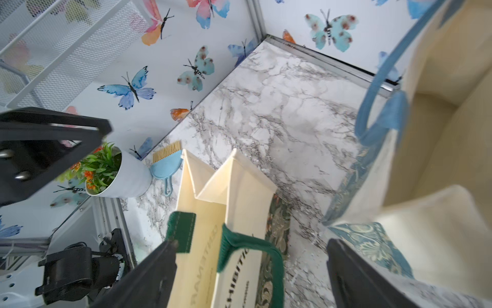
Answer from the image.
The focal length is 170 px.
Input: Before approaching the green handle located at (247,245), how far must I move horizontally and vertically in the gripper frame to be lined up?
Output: 1 mm left, 64 mm down
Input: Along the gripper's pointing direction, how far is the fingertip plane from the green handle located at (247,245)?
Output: about 51 mm
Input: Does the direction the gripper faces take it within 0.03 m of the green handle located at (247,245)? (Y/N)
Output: N
